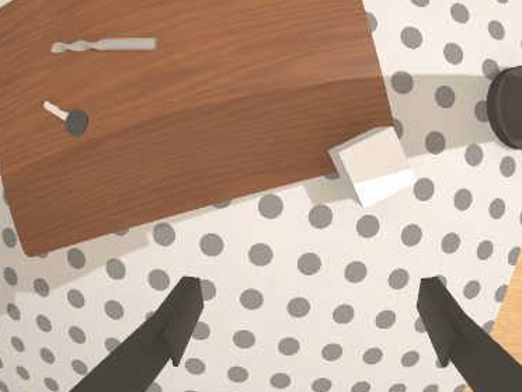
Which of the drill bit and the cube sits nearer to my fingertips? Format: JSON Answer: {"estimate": "cube"}
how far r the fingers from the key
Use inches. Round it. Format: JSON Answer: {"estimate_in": 12}
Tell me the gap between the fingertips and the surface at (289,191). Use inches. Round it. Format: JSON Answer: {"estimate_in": 8}
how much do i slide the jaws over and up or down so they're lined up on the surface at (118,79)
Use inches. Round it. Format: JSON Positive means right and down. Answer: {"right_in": -7, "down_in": -4}
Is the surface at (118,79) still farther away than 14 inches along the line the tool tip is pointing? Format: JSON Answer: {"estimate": false}
